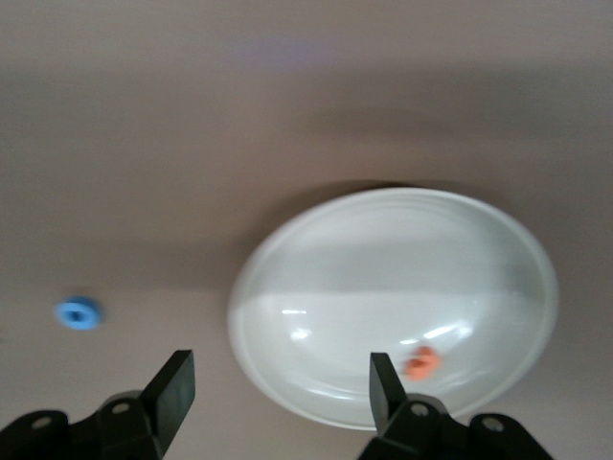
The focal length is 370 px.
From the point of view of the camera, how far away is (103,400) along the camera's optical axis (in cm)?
31.0

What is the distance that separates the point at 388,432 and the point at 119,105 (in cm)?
19.7

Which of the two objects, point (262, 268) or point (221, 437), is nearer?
point (262, 268)

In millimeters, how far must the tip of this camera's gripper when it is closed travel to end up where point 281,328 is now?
95

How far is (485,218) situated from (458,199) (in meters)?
0.023

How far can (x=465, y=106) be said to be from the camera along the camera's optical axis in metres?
0.192

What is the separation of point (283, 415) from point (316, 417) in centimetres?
5.4

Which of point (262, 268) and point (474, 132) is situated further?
point (262, 268)

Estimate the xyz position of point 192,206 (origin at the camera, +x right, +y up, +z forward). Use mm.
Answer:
(-70, 15, 222)

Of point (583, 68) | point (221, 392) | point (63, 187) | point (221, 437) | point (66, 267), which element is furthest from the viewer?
point (221, 437)

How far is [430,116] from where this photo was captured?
0.639 feet

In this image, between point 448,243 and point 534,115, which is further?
point 448,243

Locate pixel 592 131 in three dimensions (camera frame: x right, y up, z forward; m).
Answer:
(0.152, 0.053, 0.197)

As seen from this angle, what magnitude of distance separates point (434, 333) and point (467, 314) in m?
0.027

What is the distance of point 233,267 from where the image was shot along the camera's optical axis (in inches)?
9.56

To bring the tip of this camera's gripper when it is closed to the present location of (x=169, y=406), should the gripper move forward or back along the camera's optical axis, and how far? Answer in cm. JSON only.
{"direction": "back", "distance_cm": 3.7}

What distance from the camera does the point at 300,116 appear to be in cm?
19.6

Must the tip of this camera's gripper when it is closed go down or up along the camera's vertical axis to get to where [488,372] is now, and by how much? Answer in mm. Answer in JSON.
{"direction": "down", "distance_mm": 40}

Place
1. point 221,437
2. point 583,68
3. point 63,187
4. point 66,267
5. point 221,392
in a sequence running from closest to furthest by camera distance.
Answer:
point 583,68
point 63,187
point 66,267
point 221,392
point 221,437

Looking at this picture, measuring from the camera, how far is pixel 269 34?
0.584 ft

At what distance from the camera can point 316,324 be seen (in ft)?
0.854

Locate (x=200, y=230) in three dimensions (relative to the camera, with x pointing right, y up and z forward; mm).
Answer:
(-67, 1, 230)

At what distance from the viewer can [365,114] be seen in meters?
0.195

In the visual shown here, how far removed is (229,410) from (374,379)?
0.712ft

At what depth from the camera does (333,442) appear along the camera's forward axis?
0.332 m

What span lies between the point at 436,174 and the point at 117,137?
0.587 ft

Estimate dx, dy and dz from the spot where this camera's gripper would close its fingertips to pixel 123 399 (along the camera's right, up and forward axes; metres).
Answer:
(-0.048, 0.007, -0.048)
